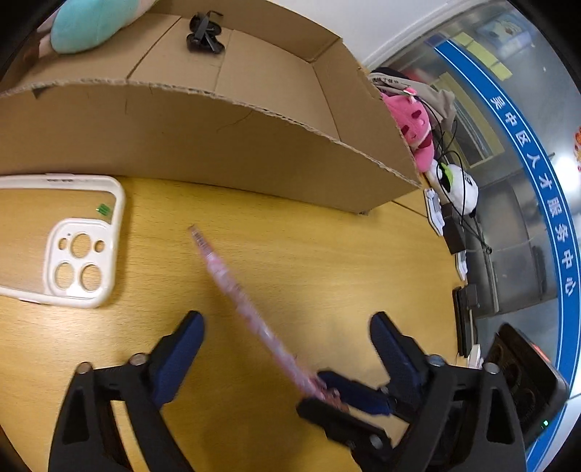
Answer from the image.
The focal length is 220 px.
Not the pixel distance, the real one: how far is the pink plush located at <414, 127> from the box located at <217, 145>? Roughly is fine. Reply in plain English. They're about 18 inches apart.
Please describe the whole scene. A black gripper reaches over a wooden tabletop, near a thin pinkish object that is slightly blurred. A cardboard box stands at the back with a phone case in front of it on the left. Plush toys and dark cables are on the right, near a blue strip with white writing.
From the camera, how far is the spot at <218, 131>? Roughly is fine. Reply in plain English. Estimated at 4 inches.
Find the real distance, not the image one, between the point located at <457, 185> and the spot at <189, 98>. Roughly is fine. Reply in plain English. Somewhere around 25 inches.
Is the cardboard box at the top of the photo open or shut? The cardboard box is open at the top.
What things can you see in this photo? I can see a cardboard box, a clear-centred phone case with a white frame, a thin pinkish stick-like object, some plush toys, dark cables and a black gripper on a wooden surface.
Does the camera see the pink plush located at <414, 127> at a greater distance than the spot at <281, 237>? yes
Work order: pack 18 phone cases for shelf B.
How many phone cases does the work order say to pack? The work order says to pack 18 phone cases.
